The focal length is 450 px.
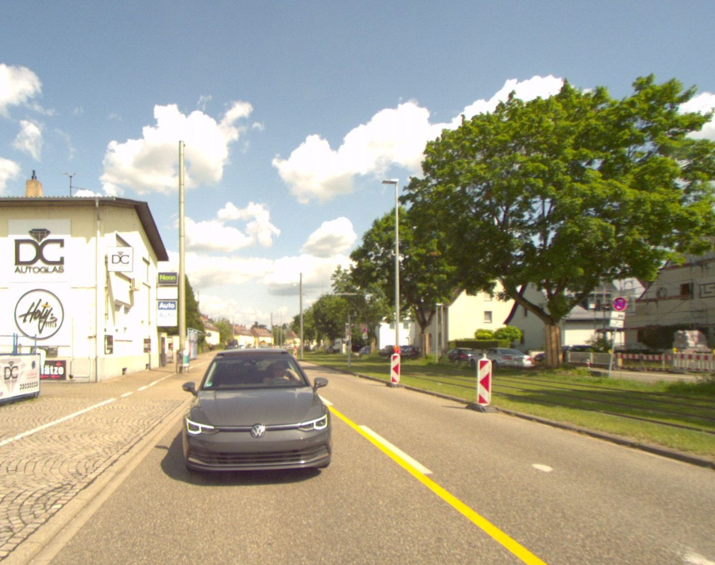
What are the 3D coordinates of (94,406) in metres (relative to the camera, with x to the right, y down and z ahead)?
(-6.78, 3.13, 10.08)

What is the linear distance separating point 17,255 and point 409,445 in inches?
654

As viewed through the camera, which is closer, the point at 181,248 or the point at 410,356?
the point at 181,248

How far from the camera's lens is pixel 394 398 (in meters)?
13.9

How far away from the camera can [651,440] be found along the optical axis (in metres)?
8.72

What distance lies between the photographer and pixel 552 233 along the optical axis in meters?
26.0

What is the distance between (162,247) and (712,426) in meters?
24.7

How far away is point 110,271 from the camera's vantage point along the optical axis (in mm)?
16358

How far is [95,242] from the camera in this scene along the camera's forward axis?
16221mm

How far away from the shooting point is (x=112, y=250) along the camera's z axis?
1651cm

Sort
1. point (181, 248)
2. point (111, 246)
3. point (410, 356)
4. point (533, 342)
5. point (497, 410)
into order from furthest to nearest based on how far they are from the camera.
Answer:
1. point (533, 342)
2. point (410, 356)
3. point (181, 248)
4. point (111, 246)
5. point (497, 410)

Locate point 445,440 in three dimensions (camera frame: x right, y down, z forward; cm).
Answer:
(139, 267, 785)

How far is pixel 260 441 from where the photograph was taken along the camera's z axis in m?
4.45

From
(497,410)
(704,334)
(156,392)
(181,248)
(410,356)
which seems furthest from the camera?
(410,356)

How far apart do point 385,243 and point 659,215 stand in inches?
788

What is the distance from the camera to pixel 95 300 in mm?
15910

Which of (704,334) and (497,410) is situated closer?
(497,410)

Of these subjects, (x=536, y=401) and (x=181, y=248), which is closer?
(x=536, y=401)

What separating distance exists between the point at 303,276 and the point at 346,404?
42079 mm

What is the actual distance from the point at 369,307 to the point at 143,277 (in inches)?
1383

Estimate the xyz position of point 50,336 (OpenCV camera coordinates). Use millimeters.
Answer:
(-12055, 1965, 15272)

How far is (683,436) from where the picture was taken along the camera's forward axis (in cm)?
941

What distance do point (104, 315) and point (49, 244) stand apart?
352cm
